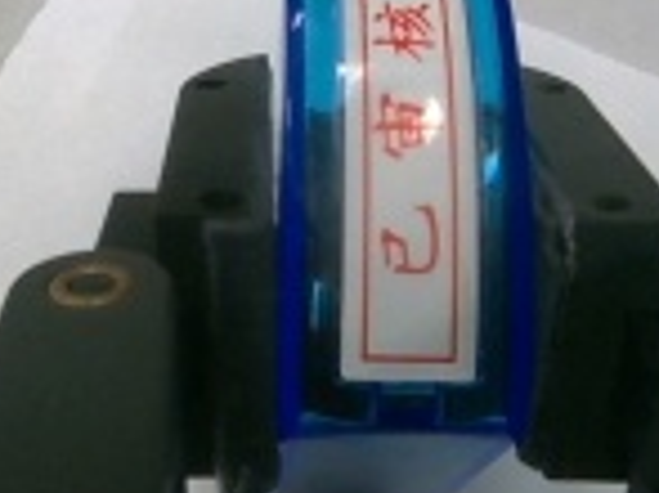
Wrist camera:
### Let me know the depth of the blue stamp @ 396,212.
87 mm

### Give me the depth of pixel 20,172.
131 mm

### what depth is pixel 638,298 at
81 mm

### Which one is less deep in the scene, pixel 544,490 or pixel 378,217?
Pixel 378,217

